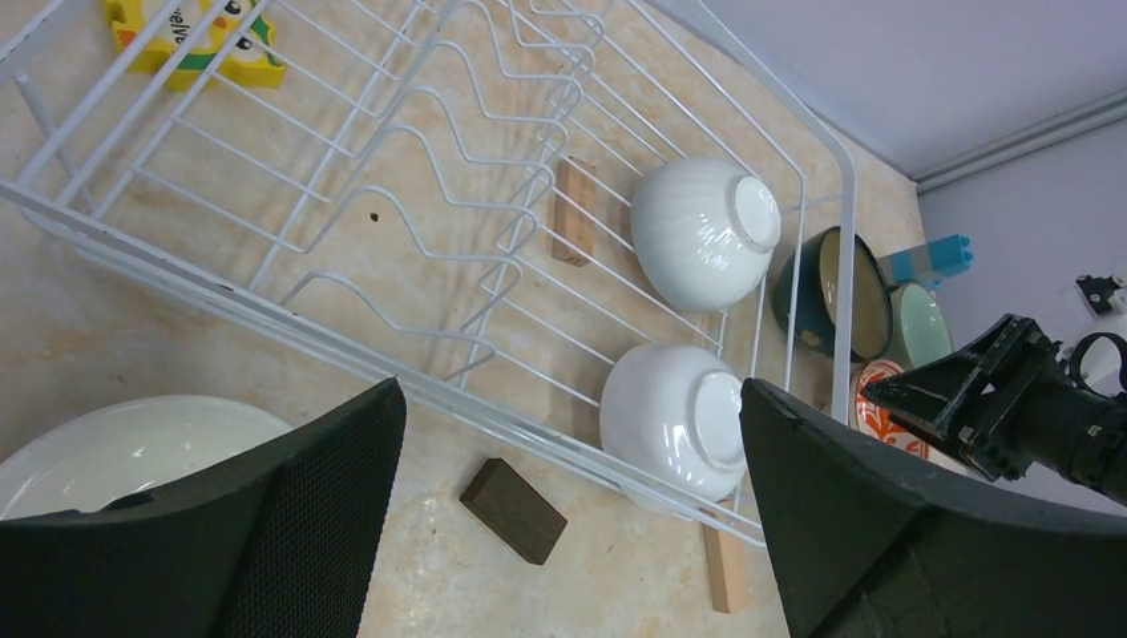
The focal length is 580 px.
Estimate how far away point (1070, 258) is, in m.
0.717
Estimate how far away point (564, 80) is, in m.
0.430
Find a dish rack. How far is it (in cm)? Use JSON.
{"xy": [326, 205], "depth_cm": 31.0}
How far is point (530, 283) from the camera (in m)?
0.379
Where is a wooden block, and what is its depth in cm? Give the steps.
Position in the image: (503, 499)
Endpoints: (476, 475), (553, 546)
Size in the image = sqrt((553 - 476)^2 + (546 - 475)^2) = 105 px
Physical size: about 6.2 cm
Distance from the camera = focal length * physical size / size in the image = 580 * 6.2 / 105 = 34.2 cm
